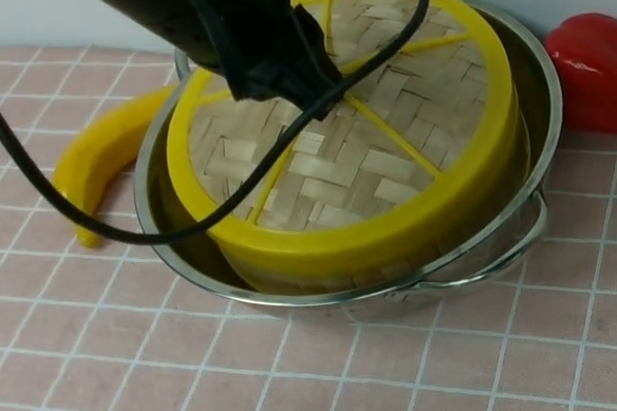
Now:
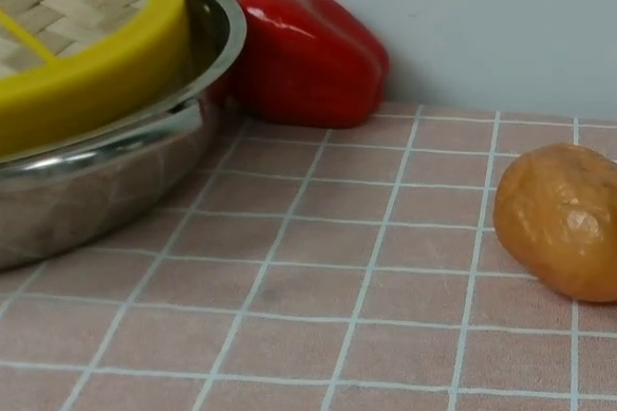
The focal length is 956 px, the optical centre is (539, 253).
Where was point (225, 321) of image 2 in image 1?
[573, 352]
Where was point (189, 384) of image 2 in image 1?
[559, 408]
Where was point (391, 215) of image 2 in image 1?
out of view
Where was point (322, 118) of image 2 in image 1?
out of view
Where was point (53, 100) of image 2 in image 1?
[446, 213]
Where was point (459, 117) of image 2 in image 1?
out of view
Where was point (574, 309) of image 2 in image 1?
out of view
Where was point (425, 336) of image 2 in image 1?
out of view
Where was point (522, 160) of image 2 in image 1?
out of view
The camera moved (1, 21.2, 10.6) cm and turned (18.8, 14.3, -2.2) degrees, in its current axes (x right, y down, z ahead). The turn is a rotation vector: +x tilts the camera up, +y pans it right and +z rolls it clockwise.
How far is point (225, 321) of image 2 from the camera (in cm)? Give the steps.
In image 1: (573, 352)
Lens distortion: small
Corrected for the turn = (573, 352) rotated by (-18.8, -14.3, 2.2) degrees = (309, 698)
Disparity in y = 698 - 321 = 377 px
Pixels from centre = 698 - 253 = 445 px
Depth = (focal length * move down - pixels from centre * move ahead) / disparity = (956 * 21.2 - 445 * 10.6) / 377 = (20267.2 - 4717) / 377 = 15550.2 / 377 = 41.2 cm
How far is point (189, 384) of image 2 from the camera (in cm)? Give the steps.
In image 1: (559, 408)
Lens distortion: small
Corrected for the turn = (559, 408) rotated by (-18.8, -14.3, 2.2) degrees = (288, 769)
Disparity in y = 769 - 384 = 385 px
Pixels from centre = 769 - 253 = 516 px
Depth = (focal length * move down - pixels from centre * move ahead) / disparity = (956 * 21.2 - 516 * 10.6) / 385 = (20267.2 - 5469.6) / 385 = 14797.6 / 385 = 38.4 cm
